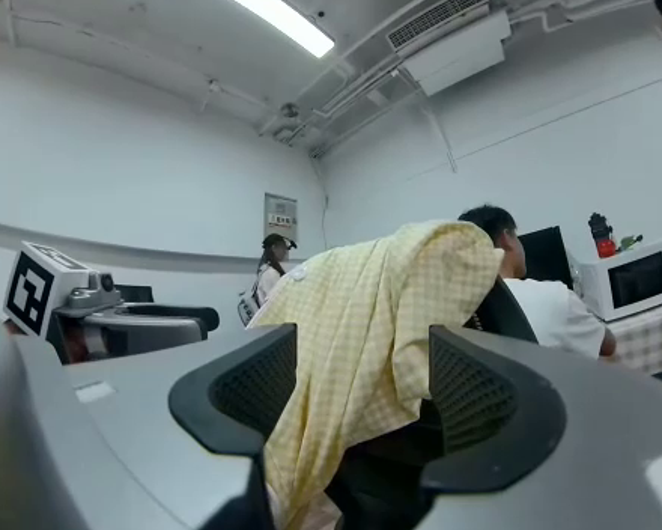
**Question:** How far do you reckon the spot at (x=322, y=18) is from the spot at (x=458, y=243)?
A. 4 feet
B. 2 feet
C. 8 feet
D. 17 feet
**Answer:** C. 8 feet

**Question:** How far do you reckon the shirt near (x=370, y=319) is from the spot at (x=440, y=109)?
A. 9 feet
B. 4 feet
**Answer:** A. 9 feet

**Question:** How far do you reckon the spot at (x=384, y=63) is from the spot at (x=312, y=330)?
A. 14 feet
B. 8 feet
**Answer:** B. 8 feet

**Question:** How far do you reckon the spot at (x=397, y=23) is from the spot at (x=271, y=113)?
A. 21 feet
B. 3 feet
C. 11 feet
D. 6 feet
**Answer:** D. 6 feet

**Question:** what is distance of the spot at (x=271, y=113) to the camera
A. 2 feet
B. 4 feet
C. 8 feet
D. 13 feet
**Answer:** C. 8 feet

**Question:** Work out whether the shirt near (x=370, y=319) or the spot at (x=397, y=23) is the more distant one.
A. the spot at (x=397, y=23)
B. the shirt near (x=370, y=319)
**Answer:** A. the spot at (x=397, y=23)

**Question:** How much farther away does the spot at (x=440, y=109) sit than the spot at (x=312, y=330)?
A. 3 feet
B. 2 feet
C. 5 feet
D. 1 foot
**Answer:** C. 5 feet

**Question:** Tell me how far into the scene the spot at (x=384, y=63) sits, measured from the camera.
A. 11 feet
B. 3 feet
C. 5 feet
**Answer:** C. 5 feet

